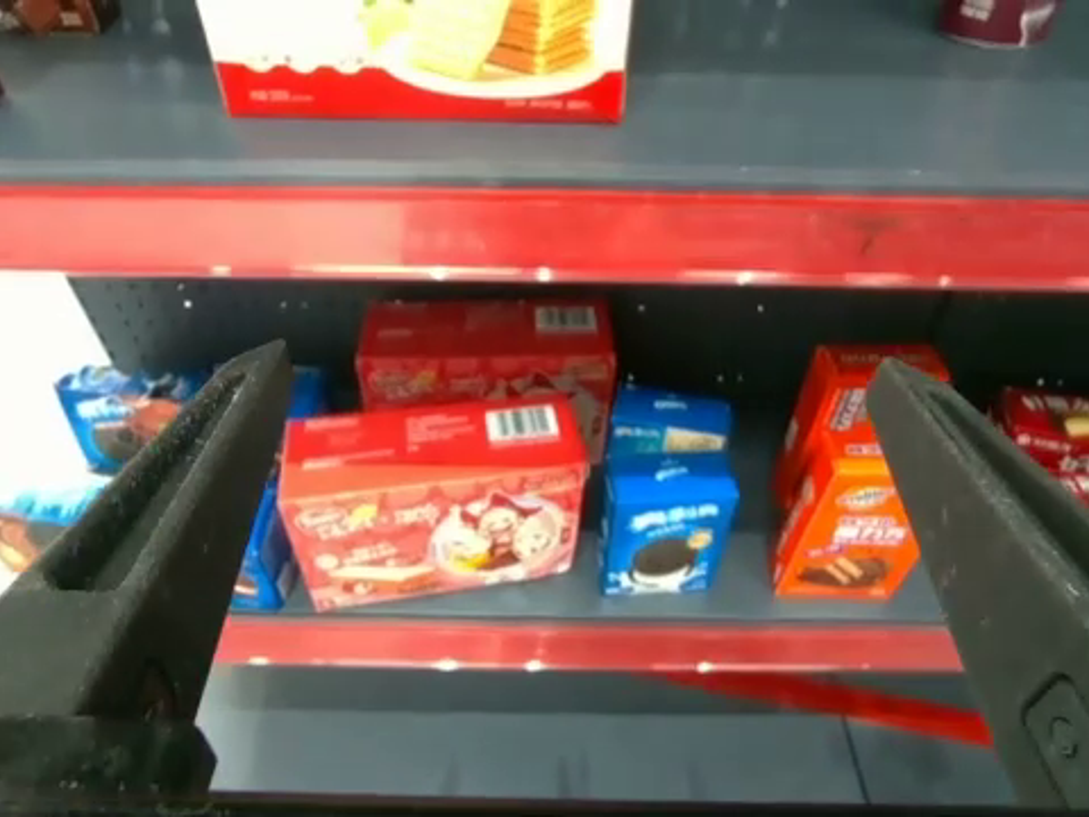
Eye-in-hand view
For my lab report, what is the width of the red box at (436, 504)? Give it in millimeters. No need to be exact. Roughly 161 millimeters
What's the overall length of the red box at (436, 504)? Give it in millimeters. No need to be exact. Roughly 228 millimeters
